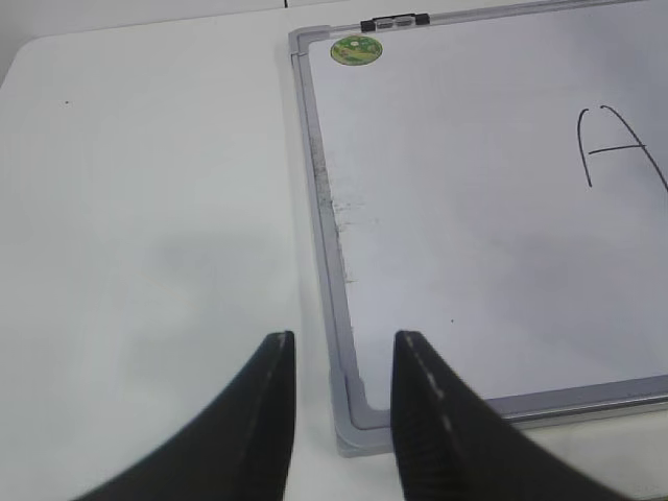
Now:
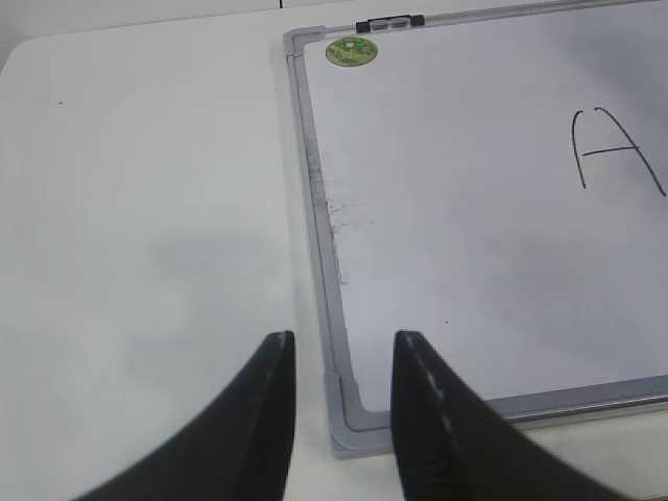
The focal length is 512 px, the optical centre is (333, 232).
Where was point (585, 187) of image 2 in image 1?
[590, 186]
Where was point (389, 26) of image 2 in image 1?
[394, 25]
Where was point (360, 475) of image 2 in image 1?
[366, 473]
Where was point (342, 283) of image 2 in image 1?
[348, 281]
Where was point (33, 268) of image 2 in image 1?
[40, 267]
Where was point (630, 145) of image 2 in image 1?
[637, 143]
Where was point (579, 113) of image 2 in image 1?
[585, 111]
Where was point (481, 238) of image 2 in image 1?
[487, 237]
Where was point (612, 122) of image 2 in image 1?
[618, 120]
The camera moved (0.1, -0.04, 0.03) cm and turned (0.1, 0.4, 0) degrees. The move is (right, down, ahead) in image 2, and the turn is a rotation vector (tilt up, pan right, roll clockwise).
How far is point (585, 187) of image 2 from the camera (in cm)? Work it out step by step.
Match in image 1: (590, 186)
Lens distortion: small
Without the rotation = (590, 186) rotated by (-0.1, -0.4, 0) degrees = (586, 187)
Parallax in x = 586 - 585 = 1 px, too small to triangulate
Estimated depth ≈ 43.2 cm
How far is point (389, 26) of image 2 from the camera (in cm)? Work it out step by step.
Match in image 1: (394, 25)
Lens distortion: small
Without the rotation = (394, 25) rotated by (-0.1, -0.4, 0) degrees = (390, 26)
Parallax in x = 390 - 389 = 1 px, too small to triangulate
Estimated depth ≈ 59.3 cm
